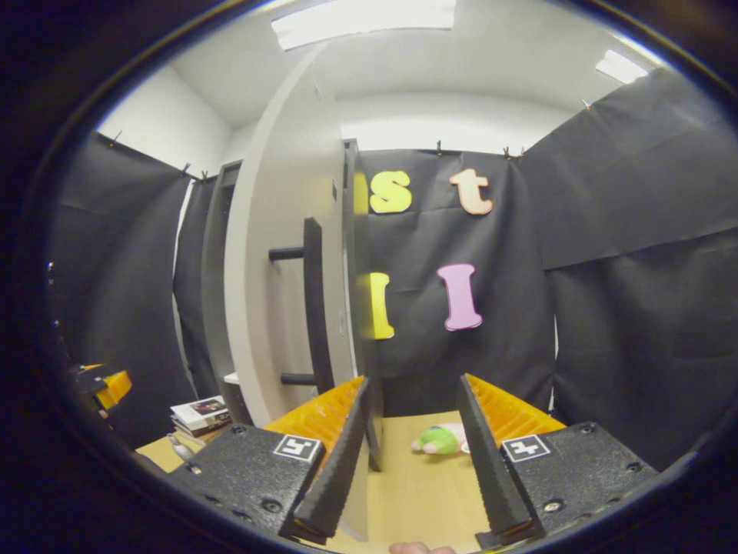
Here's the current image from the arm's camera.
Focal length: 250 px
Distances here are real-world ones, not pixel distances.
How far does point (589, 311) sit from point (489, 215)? 657 millimeters
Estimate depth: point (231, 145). 1590 millimeters
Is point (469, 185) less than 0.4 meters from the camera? no
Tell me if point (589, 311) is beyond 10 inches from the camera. yes
